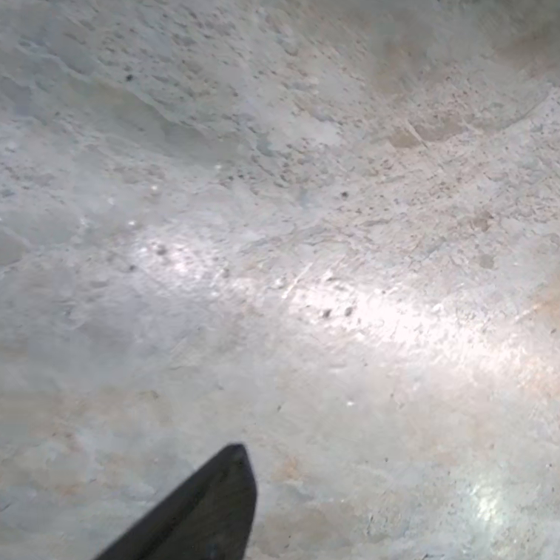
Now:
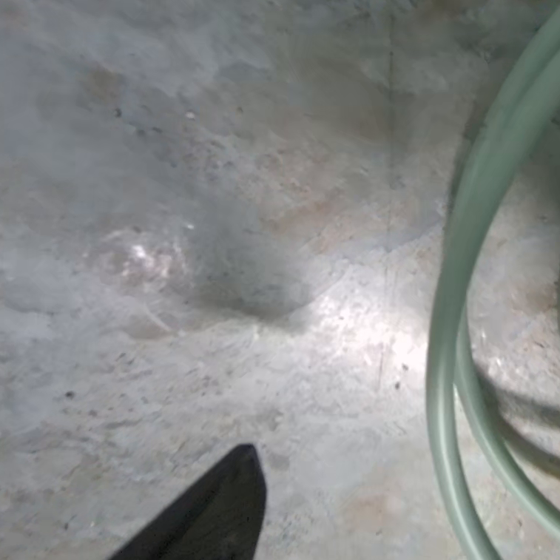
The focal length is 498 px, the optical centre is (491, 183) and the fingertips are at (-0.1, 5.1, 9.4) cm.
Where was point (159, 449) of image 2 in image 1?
[401, 246]
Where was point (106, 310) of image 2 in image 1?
[378, 121]
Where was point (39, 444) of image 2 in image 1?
[318, 238]
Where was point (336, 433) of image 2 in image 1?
[530, 236]
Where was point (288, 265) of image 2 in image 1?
[509, 87]
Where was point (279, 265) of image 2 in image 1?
[502, 86]
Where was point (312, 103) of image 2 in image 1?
out of view
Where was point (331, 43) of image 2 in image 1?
out of view
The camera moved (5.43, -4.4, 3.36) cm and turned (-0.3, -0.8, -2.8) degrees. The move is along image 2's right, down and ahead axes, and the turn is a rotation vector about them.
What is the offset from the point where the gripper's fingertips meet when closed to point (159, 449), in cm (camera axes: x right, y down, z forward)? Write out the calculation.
Same point in image 1: (401, 246)
Lens distortion: small
Without the rotation = (401, 246) rotated by (0.3, 0.8, 2.8) degrees = (405, 239)
Parallax in x = 405 − 159 = 246 px
Pixels from centre = 405 − 491 = -86 px
Depth = (focal length × move right − pixels from centre × move ahead) ÷ parallax = (498 × 5.43 − (-86) × 3.36) ÷ 246 = (2704.14 − (-288.96)) ÷ 246 = 2993.1 ÷ 246 = 12.2 cm
Right of the camera ≈ -8.1 cm
Down from the camera ≈ 6.1 cm
Offset = (right, down, depth) − fingertips = (-8.1, 6.1, 12.2) − (-0.1, 5.1, 9.4) = (-8.0, 1.0, 2.8) cm
Between the fingers? no
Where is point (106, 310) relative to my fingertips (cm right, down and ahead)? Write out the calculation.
Same point in image 1: (378, 121)
Lens distortion: small
Without the rotation = (378, 121) rotated by (0.3, 0.8, 2.8) degrees = (388, 113)
Parallax in x = 388 − 106 = 282 px
Pixels from centre = 388 − 491 = -103 px
Depth = (focal length × move right − pixels from centre × move ahead) ÷ parallax = (498 × 5.43 − (-103) × 3.36) ÷ 282 = (2704.14 − (-346.08)) ÷ 282 = 3050.22 ÷ 282 = 10.8 cm
Right of the camera ≈ -8.4 cm
Down from the camera ≈ 2.6 cm
Offset = (right, down, depth) − fingertips = (-8.4, 2.6, 10.8) − (-0.1, 5.1, 9.4) = (-8.3, -2.5, 1.4) cm
Between the fingers? no
